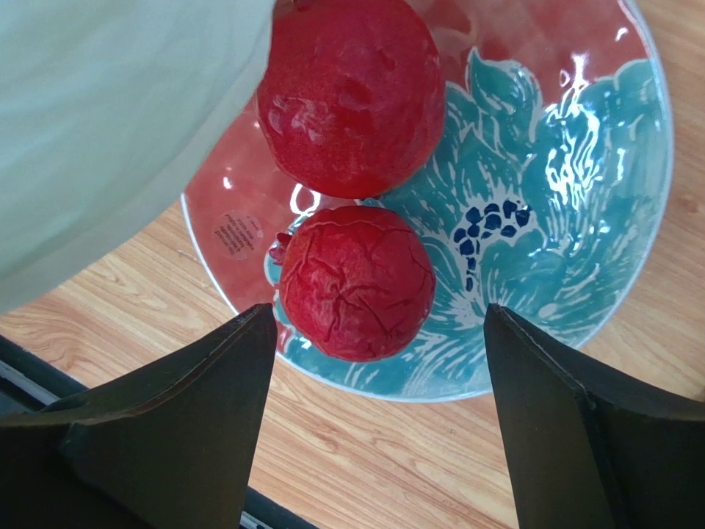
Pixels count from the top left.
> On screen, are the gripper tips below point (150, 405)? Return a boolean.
False
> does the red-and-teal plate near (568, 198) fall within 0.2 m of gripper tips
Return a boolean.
True
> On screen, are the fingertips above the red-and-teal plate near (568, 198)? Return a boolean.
False
